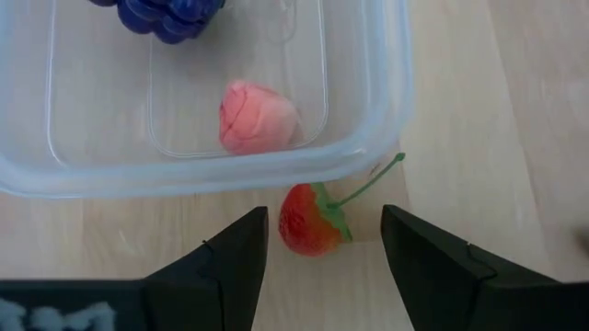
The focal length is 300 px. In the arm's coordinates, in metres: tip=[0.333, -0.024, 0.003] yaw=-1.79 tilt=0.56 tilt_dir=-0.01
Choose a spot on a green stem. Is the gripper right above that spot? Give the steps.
Green stem: at (372, 180)
Going straight down, the gripper lands at: (324, 217)
Offset right in the image ≈ 0.019 m
Offset up in the image ≈ 0.015 m
Image right, in the arm's axes = (cos(yaw), sin(yaw)) = (cos(-1.79), sin(-1.79)) = (-0.217, -0.976)
Image up, in the arm's axes = (-sin(yaw), cos(yaw)) = (0.976, -0.217)
Move = offset right · image right + offset up · image up = 0.019 · (-0.217, -0.976) + 0.015 · (0.976, -0.217) = (0.011, -0.022) m
Goal = tip + move = (0.333, -0.024) + (0.011, -0.022) = (0.344, -0.046) m
Length of the move = √(0.011² + (-0.022)²) = 0.025 m
Lined up (within 0.02 m)? 0.025 ≥ 0.02, so no
